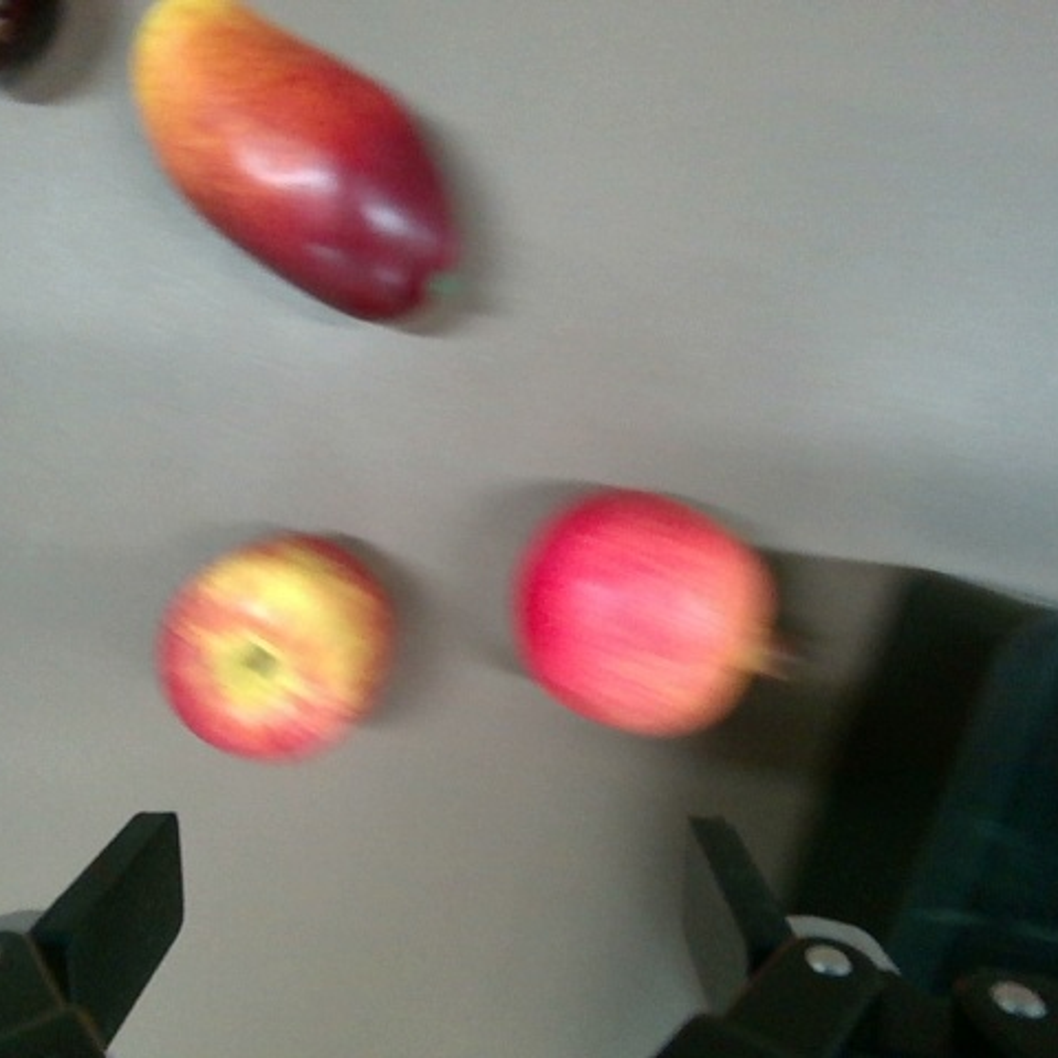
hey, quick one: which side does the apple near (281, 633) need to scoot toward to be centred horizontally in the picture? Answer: Right
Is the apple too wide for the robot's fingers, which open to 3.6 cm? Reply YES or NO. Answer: YES
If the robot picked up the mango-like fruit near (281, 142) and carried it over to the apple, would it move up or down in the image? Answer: Down
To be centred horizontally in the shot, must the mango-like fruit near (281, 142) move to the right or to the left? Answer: Right
